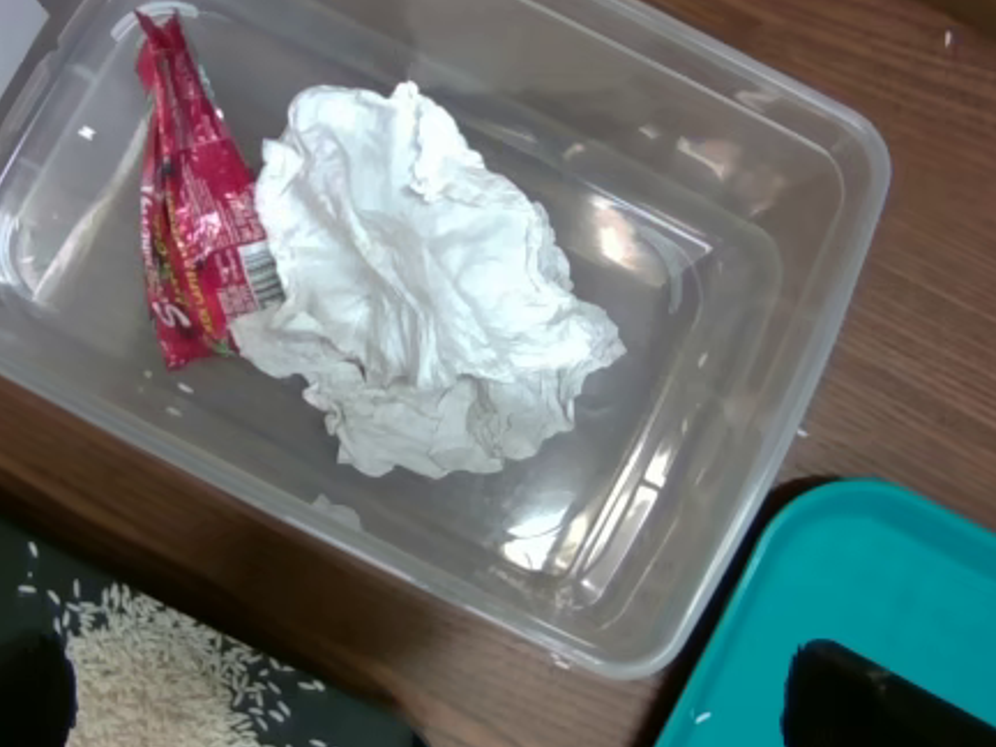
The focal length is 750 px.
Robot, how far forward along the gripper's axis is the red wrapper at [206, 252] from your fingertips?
Roughly 225 millimetres.
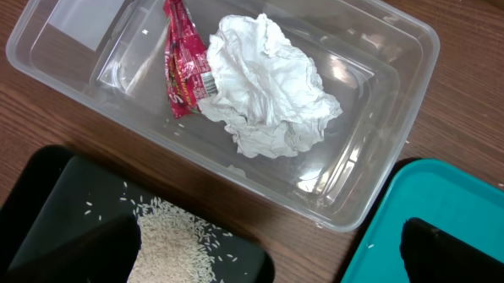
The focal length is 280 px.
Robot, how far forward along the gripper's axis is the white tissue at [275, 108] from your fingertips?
Roughly 198 millimetres.
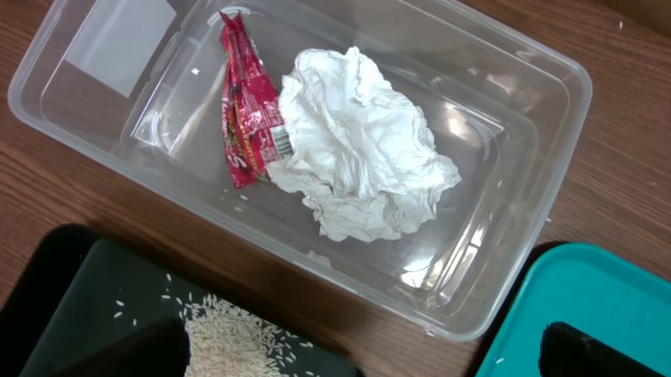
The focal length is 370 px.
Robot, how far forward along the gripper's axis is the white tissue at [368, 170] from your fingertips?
Roughly 200 millimetres.
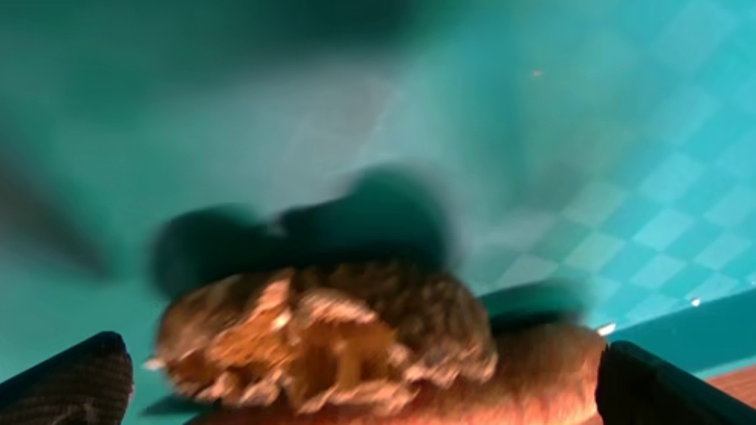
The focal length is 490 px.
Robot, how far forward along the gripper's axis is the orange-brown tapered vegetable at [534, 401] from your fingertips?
Roughly 12 millimetres.
